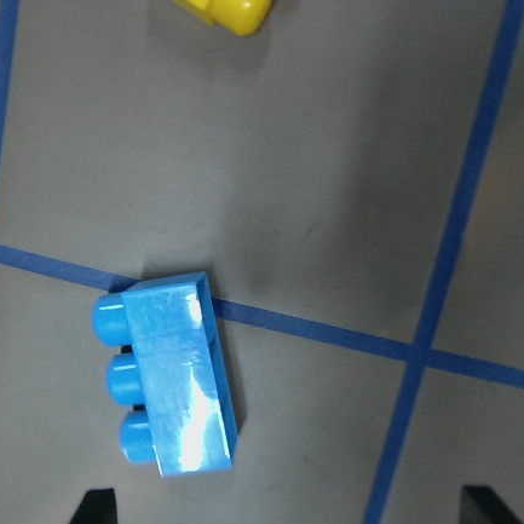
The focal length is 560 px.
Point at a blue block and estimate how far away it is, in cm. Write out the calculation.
Location: (173, 374)
Opposite edges: (146, 282), (184, 472)
Span in the image = √((184 − 146)² + (472 − 282)²) = 194 px
Physical span ≈ 9.4 cm
Distance from the camera = focal length × physical span / span in the image = 560 × 9.4 / 194 = 27.1 cm
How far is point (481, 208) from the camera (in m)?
0.274
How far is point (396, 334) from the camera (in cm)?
28.9
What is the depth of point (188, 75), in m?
0.272
